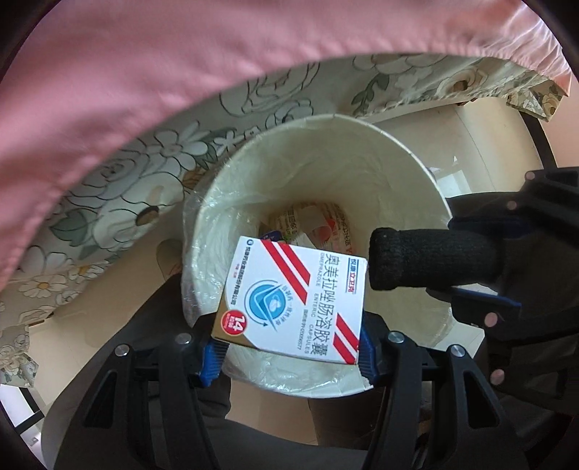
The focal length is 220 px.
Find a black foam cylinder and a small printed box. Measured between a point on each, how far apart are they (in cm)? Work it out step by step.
Black foam cylinder: pixel (405, 258), depth ≈ 9.4 cm
Small printed box: pixel (290, 300), depth ≈ 7.9 cm
Offset across the image ≈ 5.5 cm
Depth offset = 9.4 − 7.9 = 1.5 cm
Distance = √(offset across the image² + depth offset²) = √(5.5² + 1.5²) = 5.7 cm
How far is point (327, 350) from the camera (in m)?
0.07
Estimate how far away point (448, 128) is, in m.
0.49
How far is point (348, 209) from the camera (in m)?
0.37
